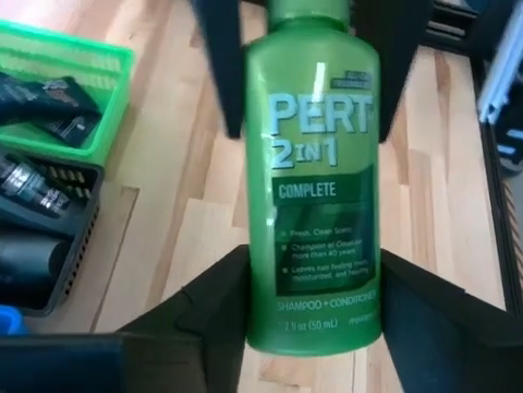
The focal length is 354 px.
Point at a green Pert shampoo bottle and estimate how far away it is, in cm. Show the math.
Pixel: (312, 176)
Edge pixels: (248, 178), (377, 178)
Size in pixels = 377 − 248 = 129 px
Real size ≈ 3.2 cm
Depth = focal length × real size / size in pixels = 354 × 3.2 / 129 = 8.8 cm
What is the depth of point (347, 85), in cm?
8.3
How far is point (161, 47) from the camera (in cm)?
39.4
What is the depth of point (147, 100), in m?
0.363
